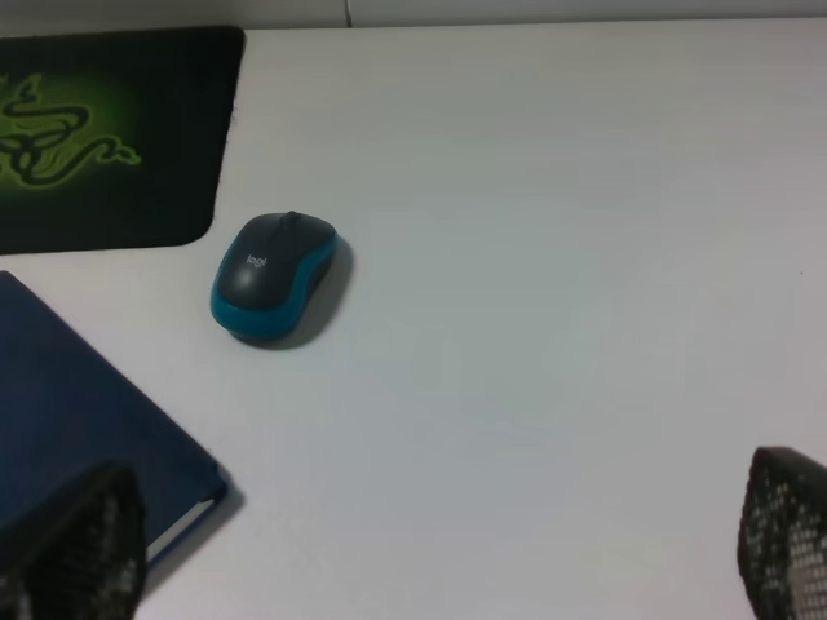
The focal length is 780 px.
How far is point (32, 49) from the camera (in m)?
0.606
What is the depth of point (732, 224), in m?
0.476
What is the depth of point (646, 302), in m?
0.446
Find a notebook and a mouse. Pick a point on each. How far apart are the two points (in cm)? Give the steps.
Notebook: pixel (78, 402), depth ~ 42.0 cm
Mouse: pixel (274, 274), depth ~ 43.1 cm
Gap in the image plane ~ 12.4 cm
Depth gap = 43.1 - 42.0 = 1.1 cm
Straight-line distance = sqrt(gap in the image plane**2 + depth gap**2) = sqrt(12.4**2 + 1.1**2) = 12.4 cm
